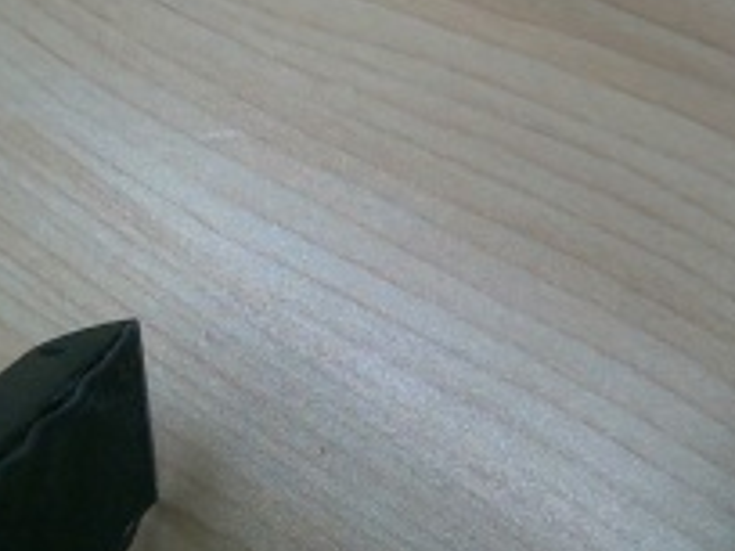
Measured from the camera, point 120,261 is 12.0 centimetres away.
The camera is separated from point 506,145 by 11.9 centimetres.
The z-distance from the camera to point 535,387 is 10.1 centimetres.
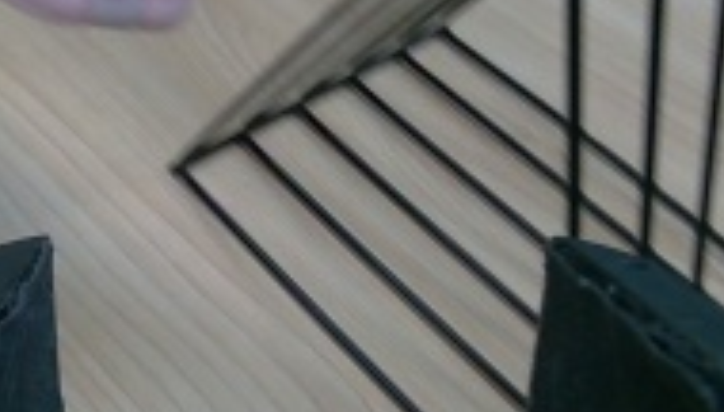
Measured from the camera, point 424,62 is 39.1 centimetres away.
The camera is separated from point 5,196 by 29.3 centimetres.
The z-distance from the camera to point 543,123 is 38.1 centimetres.
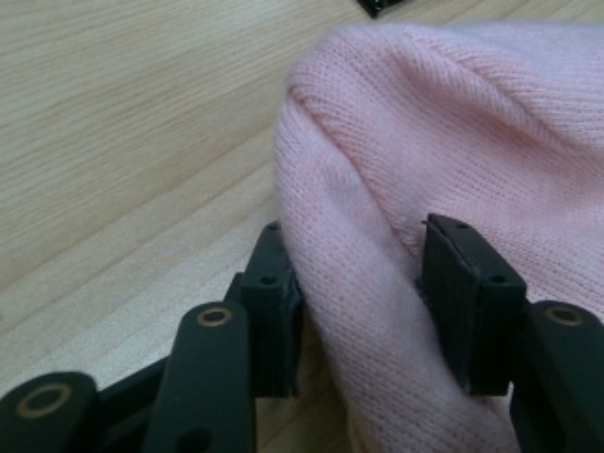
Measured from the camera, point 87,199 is 12.3 centimetres away.
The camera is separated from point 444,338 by 8.3 centimetres.
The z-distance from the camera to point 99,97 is 13.5 centimetres.
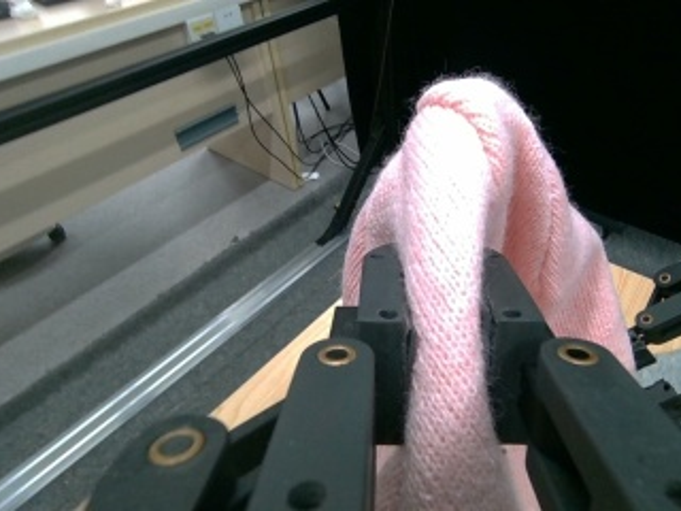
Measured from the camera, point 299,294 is 140.0 centimetres away.
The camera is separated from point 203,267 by 151.3 centimetres.
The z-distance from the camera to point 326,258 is 149.7 centimetres.
